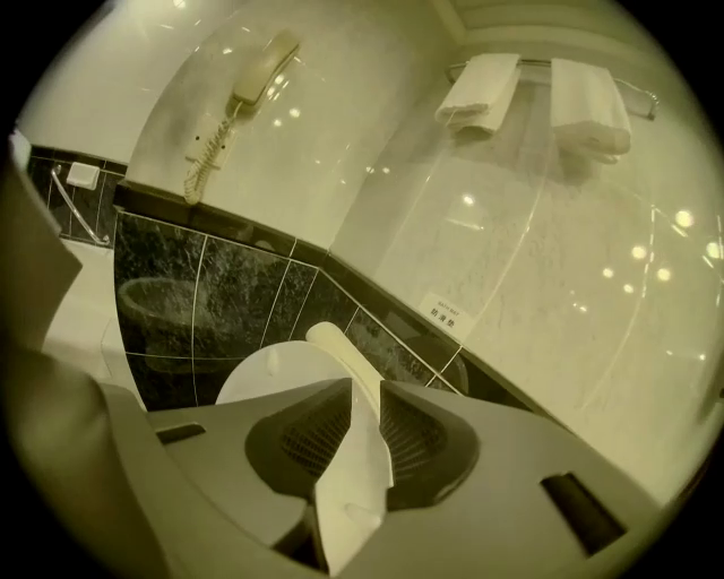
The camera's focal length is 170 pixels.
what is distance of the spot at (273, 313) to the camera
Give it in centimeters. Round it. 53cm
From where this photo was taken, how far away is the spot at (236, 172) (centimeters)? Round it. 28cm
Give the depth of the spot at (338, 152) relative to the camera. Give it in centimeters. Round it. 39cm
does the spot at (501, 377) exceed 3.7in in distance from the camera yes
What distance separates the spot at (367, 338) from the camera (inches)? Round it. 15in
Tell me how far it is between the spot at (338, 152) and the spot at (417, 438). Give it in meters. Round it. 0.57m
